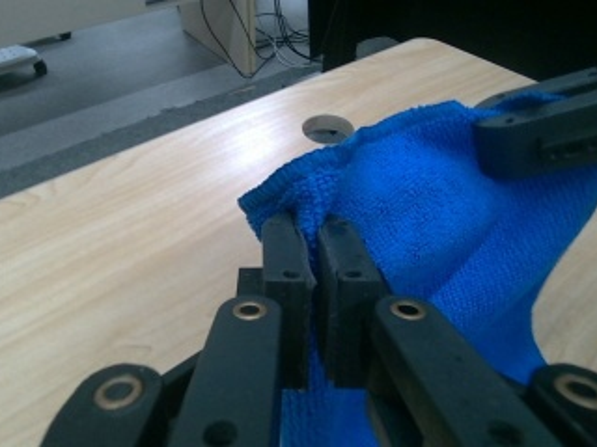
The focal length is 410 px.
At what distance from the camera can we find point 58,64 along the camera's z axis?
1606mm

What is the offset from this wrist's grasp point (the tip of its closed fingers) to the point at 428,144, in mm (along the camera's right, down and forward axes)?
(46, -36, 35)

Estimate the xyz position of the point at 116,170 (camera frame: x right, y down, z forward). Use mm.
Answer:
(-156, -46, 335)

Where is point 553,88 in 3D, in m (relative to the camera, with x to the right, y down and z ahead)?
(0.089, -0.048, 0.149)

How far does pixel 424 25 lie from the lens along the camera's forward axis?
3.974 feet

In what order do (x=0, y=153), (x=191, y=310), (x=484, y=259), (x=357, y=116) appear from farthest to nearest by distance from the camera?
(x=0, y=153) > (x=357, y=116) > (x=191, y=310) > (x=484, y=259)

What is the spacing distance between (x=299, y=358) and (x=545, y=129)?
114 mm

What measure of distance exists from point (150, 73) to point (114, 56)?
0.764 feet

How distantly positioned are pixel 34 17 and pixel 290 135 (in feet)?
3.768

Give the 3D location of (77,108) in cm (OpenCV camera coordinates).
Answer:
(-79.9, -41.5, 139.5)

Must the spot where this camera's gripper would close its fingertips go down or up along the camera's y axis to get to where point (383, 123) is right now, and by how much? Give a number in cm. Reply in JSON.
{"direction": "up", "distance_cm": 4.1}

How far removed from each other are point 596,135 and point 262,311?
0.126 metres

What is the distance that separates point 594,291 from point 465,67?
0.307 meters

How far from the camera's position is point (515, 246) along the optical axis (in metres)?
0.145

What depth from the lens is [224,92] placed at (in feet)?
4.972

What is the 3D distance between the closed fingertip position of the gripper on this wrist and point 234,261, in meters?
0.171

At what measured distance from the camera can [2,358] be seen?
220mm

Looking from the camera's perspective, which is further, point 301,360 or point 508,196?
point 508,196

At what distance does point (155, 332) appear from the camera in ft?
0.783

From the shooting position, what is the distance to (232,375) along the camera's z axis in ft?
0.178

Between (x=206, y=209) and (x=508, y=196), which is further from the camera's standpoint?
(x=206, y=209)

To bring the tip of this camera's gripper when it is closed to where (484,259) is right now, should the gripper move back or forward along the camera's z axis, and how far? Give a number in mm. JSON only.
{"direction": "forward", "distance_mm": 29}

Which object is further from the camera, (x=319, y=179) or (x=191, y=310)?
(x=191, y=310)

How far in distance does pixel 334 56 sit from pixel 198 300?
4.417 feet

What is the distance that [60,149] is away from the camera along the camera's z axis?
1.239 metres

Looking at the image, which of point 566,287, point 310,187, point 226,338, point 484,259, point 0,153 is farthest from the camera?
point 0,153

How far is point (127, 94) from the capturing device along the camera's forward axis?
1.474 m
